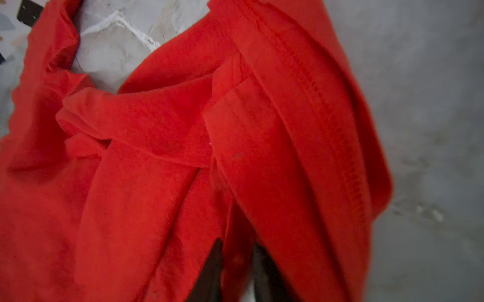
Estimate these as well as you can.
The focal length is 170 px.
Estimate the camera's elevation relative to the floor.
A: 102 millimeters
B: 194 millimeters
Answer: A
